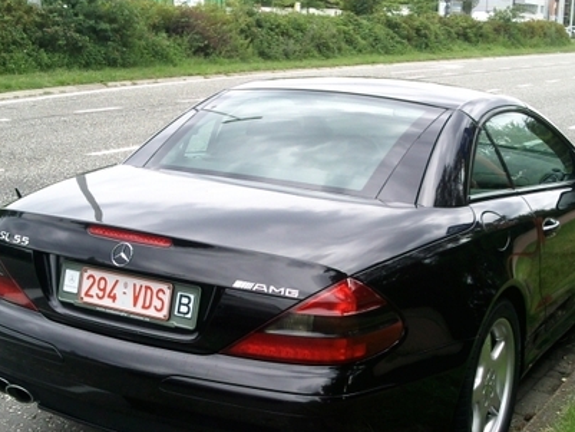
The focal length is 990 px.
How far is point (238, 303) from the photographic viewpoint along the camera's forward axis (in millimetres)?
3059

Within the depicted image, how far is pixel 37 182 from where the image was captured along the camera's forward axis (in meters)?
9.24

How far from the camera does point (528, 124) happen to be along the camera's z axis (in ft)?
15.9

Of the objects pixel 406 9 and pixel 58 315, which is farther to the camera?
pixel 406 9

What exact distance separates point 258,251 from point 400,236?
1.71 ft

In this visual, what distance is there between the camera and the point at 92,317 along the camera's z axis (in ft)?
10.8

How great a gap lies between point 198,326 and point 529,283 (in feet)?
5.24

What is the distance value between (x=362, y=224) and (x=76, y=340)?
1.03 meters

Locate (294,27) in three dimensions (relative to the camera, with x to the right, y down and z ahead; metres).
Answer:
(0.23, -5.99, 31.83)

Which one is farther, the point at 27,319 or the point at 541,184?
the point at 541,184

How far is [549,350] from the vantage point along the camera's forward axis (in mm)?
5369

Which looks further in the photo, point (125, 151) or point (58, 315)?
point (125, 151)

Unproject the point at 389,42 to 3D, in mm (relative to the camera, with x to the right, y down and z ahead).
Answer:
(3903, -6643, 38196)

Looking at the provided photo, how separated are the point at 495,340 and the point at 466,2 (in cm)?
7869

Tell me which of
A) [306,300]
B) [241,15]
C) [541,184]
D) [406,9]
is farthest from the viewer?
[406,9]

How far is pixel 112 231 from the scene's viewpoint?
10.9 ft

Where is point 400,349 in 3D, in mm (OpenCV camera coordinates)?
(364, 429, 3167)

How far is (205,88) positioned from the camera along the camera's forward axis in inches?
799

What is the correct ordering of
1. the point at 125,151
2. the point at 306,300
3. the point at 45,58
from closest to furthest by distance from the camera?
the point at 306,300 < the point at 125,151 < the point at 45,58

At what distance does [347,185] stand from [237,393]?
1065mm

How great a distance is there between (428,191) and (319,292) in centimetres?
87

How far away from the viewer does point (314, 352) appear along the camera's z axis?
3003 mm

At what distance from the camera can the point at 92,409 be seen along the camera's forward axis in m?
3.34
